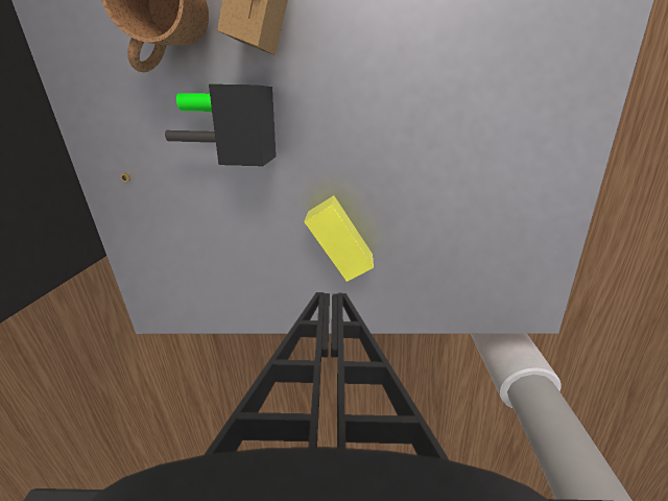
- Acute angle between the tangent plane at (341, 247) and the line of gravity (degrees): 90
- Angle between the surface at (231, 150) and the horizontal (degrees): 0
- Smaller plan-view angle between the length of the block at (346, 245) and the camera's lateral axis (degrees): 57
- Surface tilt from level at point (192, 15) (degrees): 86
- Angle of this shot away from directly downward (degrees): 25
